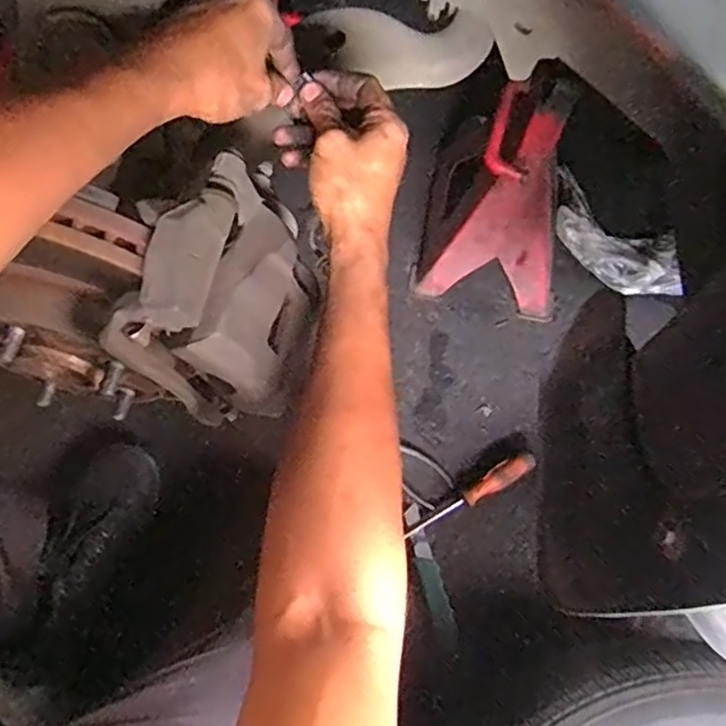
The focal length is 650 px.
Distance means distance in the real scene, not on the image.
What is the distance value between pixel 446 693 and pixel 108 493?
1.414 ft

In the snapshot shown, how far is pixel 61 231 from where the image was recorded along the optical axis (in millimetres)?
370

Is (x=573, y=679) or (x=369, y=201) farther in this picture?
(x=573, y=679)

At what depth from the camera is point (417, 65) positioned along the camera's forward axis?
631 millimetres

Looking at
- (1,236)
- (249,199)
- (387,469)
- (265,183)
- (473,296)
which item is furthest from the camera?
(473,296)

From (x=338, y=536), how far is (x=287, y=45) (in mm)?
337

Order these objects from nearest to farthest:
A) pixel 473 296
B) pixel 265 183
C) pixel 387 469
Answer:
pixel 387 469, pixel 265 183, pixel 473 296

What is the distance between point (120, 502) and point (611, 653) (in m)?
0.54

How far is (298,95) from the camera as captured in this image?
0.49m

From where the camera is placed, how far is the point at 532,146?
2.362 feet

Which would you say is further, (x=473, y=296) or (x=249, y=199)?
(x=473, y=296)

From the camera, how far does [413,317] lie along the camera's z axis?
922 mm

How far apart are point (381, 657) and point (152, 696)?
23.9 centimetres

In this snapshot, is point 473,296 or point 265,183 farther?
point 473,296

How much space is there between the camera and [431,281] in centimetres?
90.9

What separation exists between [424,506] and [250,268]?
1.631ft

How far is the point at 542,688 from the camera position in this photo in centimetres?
59.4

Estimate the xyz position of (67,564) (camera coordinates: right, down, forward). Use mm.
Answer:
(-316, 215, 690)

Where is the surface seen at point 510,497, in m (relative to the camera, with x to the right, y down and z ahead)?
(0.180, 0.164, 0.792)

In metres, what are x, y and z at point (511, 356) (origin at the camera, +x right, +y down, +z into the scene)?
(0.210, -0.009, 0.915)

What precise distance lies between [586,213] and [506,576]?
1.801ft

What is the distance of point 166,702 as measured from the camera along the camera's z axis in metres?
0.48

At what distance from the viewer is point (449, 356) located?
0.90 m
